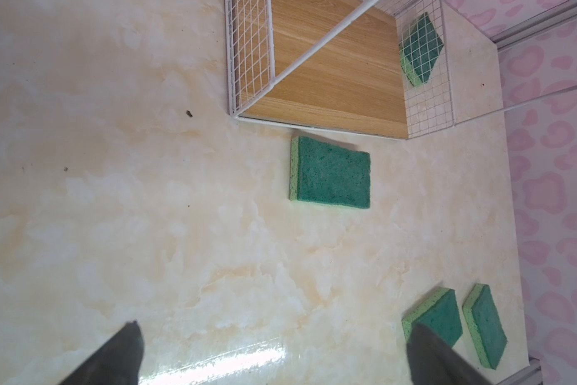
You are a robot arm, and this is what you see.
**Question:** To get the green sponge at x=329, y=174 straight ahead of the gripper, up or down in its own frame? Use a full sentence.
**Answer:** To aim directly at the green sponge at x=329, y=174, the end effector must shift, in its own frame, down.

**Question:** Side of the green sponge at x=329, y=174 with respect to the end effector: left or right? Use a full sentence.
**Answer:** In this image, the green sponge at x=329, y=174 sits on the gripper's right.

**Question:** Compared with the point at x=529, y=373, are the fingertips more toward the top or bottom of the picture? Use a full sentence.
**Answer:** The fingertips are nearer the top of the picture than the point at x=529, y=373.

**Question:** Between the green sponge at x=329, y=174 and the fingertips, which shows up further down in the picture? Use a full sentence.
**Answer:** In the picture, the fingertips appear further down.

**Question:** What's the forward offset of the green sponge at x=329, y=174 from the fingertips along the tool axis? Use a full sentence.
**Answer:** The remaining forward travel before the fingers are even with the green sponge at x=329, y=174 is 232 mm.

